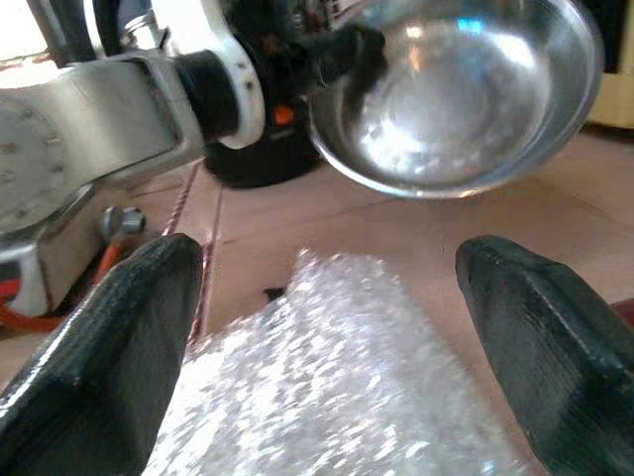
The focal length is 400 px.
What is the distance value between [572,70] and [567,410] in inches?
8.33

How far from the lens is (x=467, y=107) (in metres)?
0.241

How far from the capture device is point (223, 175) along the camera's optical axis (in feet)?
1.619

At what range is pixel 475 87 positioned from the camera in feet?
0.791

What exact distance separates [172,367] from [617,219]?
295 millimetres

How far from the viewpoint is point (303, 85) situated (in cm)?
23.4

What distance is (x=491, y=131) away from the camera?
23.1 centimetres

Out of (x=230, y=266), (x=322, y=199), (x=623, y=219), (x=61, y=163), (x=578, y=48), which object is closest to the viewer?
(x=61, y=163)

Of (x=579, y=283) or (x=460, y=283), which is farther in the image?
(x=460, y=283)

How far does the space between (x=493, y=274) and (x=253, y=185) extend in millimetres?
422

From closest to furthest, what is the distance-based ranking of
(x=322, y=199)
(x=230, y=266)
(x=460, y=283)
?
1. (x=460, y=283)
2. (x=230, y=266)
3. (x=322, y=199)

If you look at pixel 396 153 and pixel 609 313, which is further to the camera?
pixel 396 153

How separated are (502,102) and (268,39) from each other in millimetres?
141

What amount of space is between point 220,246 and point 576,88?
0.293 meters

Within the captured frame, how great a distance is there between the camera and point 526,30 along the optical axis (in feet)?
0.746

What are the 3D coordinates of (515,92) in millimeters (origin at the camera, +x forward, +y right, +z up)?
(230, 118, 82)

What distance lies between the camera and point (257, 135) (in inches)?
8.92

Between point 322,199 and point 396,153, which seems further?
point 322,199

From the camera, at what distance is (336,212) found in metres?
0.375

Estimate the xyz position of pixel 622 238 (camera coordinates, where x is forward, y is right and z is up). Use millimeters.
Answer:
(243, 191, -3)

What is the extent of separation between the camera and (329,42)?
235mm

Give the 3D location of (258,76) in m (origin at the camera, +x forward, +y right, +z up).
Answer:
(0.213, -0.031, 0.084)

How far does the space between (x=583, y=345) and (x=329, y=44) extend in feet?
0.725
